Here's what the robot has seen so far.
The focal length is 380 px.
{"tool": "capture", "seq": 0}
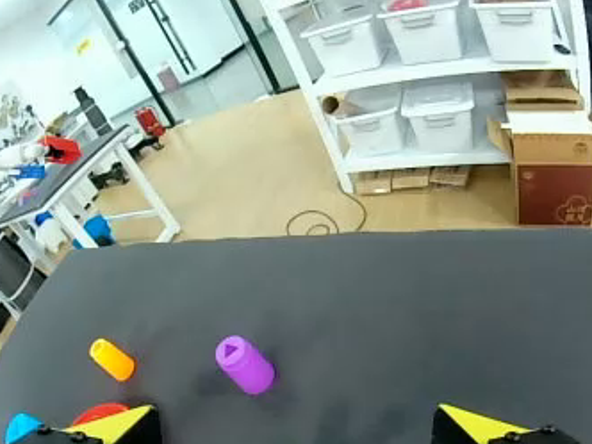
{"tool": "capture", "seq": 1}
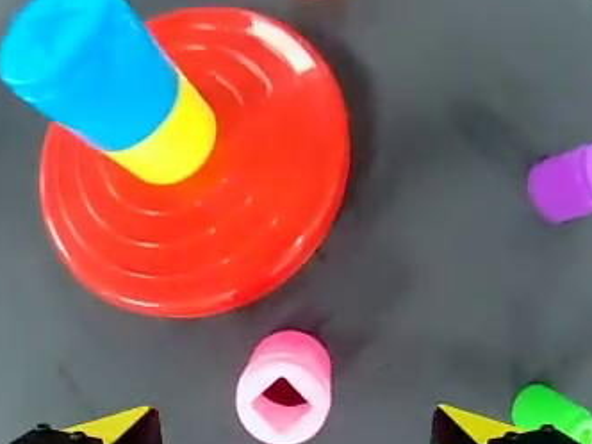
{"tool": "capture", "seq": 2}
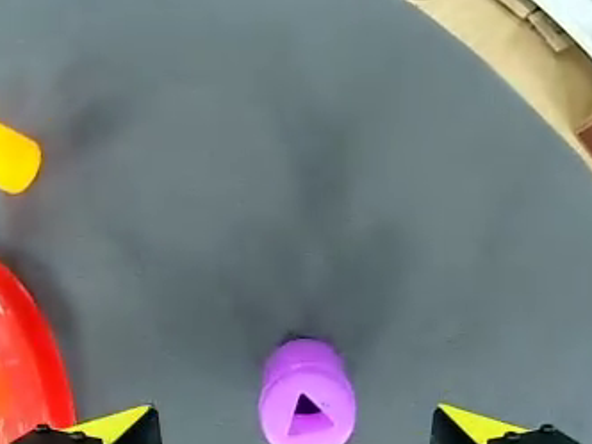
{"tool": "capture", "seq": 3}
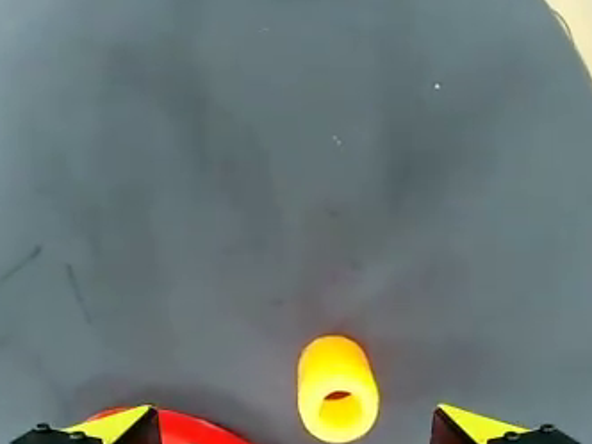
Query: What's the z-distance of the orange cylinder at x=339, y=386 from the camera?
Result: About 0.12 metres.
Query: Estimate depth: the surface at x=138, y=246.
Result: Looks like 0.17 metres.
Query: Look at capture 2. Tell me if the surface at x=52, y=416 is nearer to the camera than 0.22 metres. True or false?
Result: true
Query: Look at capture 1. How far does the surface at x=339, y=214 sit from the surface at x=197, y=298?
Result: Around 0.08 metres.
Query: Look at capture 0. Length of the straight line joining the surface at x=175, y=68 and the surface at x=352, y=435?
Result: My estimate is 4.08 metres.
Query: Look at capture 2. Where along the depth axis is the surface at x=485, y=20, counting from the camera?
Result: Around 1.03 metres.
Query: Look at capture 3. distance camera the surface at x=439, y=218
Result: Around 0.16 metres.
